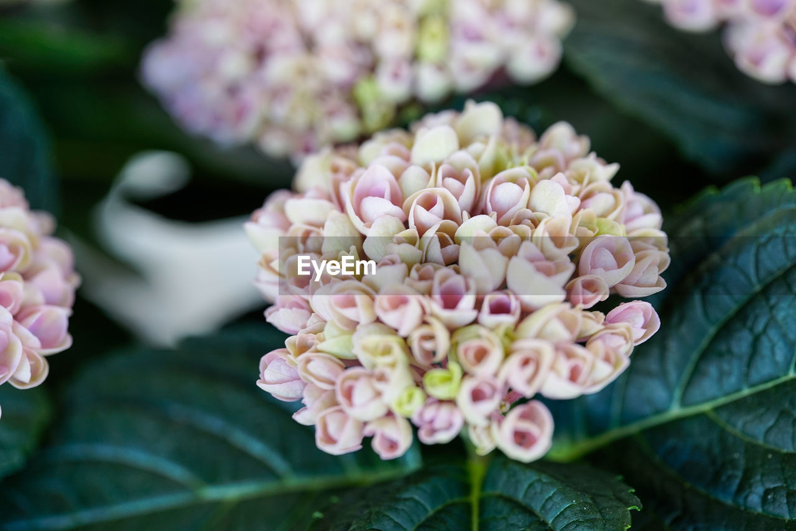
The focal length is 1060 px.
What's the range from the camera to the pink hydrangea flower cluster located at (456, 283)? Use a full sentence.

The z-distance from the camera to the pink hydrangea flower cluster located at (456, 283) is 32.1cm.

Determine whether the pink hydrangea flower cluster located at (456, 283) is narrower than 6cm.

No.

how wide would u say the flower bud located at (525, 431) is
Use a full sentence.

For the flower bud located at (525, 431), the width is 1.8cm.

Give me the depth of the flower bud located at (525, 431). Use a full sentence.

By my estimate, the flower bud located at (525, 431) is 31.7cm from the camera.

